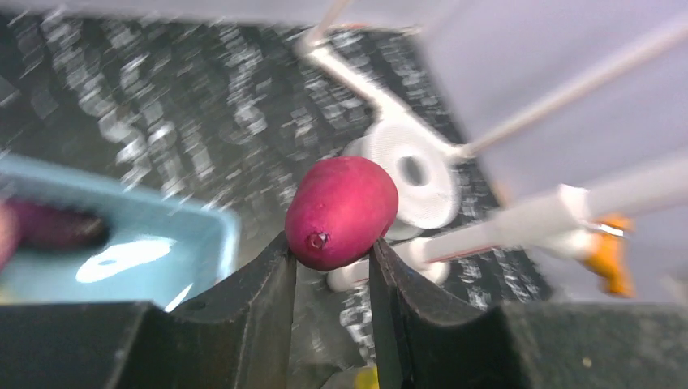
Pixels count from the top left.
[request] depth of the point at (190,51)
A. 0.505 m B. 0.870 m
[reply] A
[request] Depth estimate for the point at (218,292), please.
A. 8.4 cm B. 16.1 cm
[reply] A
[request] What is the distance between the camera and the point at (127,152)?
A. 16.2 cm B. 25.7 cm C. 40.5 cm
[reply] C
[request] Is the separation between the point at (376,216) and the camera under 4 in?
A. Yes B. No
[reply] B
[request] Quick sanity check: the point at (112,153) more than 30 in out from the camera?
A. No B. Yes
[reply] A
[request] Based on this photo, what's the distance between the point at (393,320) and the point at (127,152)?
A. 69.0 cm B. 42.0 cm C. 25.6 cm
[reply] B
